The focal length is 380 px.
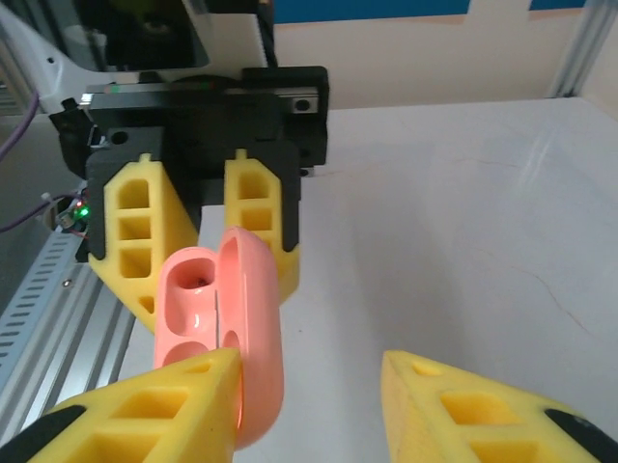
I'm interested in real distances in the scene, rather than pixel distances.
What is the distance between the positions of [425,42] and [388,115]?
0.507 feet

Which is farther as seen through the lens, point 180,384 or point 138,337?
point 138,337

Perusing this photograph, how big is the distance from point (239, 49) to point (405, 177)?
41.6 centimetres

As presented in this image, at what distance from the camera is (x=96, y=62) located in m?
0.101

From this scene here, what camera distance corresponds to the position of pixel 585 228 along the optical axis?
0.439 meters

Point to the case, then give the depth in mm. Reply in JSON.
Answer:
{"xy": [199, 300], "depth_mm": 120}

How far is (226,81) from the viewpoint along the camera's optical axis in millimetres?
146

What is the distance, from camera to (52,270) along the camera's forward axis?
0.412 metres

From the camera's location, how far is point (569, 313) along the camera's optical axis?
356 millimetres

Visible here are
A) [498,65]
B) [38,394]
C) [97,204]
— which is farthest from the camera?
[498,65]

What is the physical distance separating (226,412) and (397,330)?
294 millimetres

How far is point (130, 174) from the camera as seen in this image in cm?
12.9

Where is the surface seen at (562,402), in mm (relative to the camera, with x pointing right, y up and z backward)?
(203, -137, -297)

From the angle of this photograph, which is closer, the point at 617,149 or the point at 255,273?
the point at 255,273

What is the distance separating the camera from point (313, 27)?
640 millimetres

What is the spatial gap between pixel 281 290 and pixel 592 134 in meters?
0.677

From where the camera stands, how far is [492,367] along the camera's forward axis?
1.048 feet

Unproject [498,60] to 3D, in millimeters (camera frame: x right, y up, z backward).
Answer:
(363, 320, -706)
